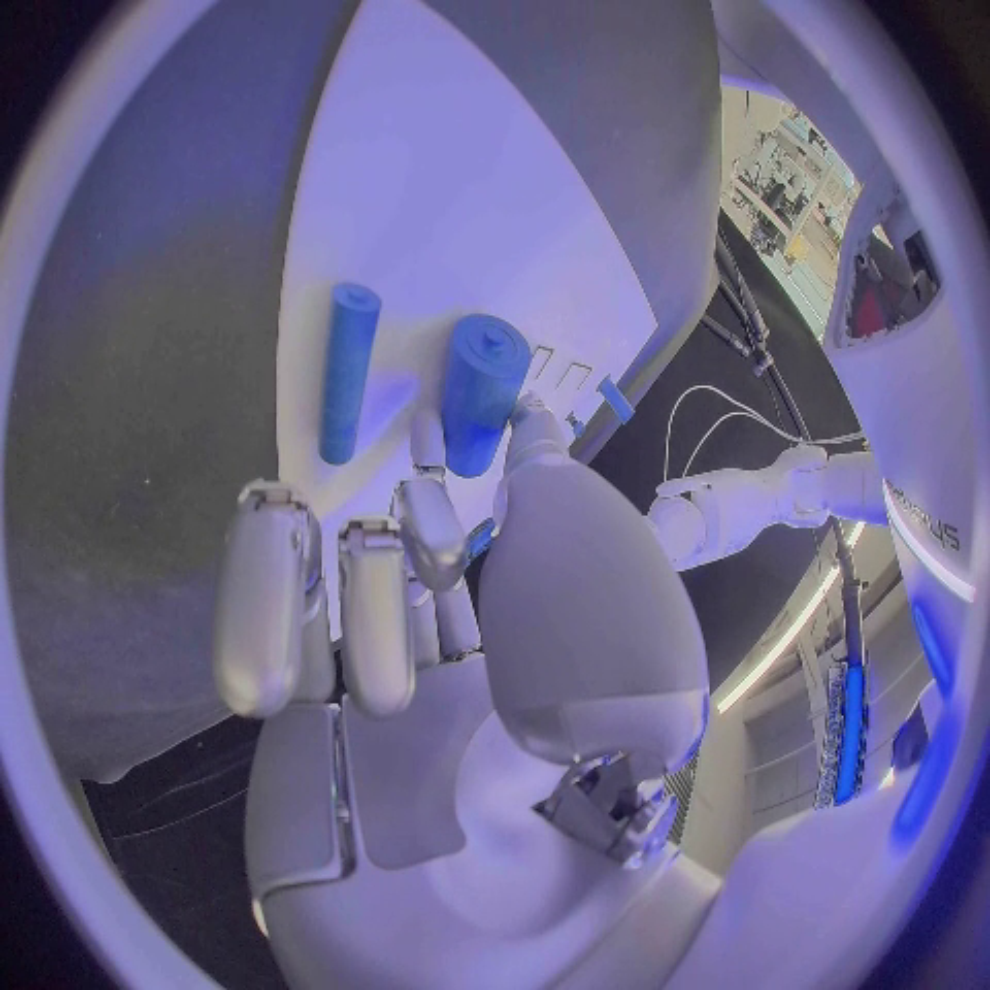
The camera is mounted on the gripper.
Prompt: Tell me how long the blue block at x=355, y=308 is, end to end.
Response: About 0.047 meters

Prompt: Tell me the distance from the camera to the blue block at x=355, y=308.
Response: About 0.061 meters

